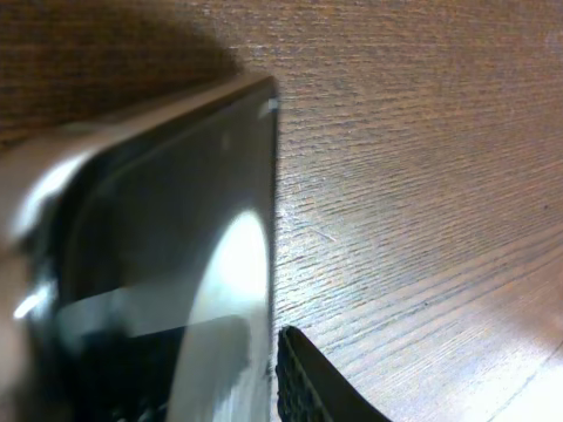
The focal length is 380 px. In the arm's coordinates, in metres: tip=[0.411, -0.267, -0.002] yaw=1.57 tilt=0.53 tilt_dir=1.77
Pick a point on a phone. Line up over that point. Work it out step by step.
Phone: at (115, 269)
Going straight down, the gripper lands at: (225, 343)
Error right in the picture ≈ -0.026 m
Error up in the picture ≈ 0.029 m
Picture right, in the arm's axes = (cos(yaw), sin(yaw)) = (cos(1.57), sin(1.57)) = (0.001, 1.000)
Picture up, in the arm's axes = (-sin(yaw), cos(yaw)) = (-1.000, 0.001)
Move = error right × picture right + error up × picture up = -0.026 × (0.001, 1.000) + 0.029 × (-1.000, 0.001) = (-0.029, -0.026) m
Target = tip + move = (0.411, -0.267) + (-0.029, -0.026) = (0.382, -0.293) m
Distance to move = √((-0.029)² + (-0.026)²) = 0.039 m
Lined up already (within 0.02 m)? 0.039 ≥ 0.02, so no
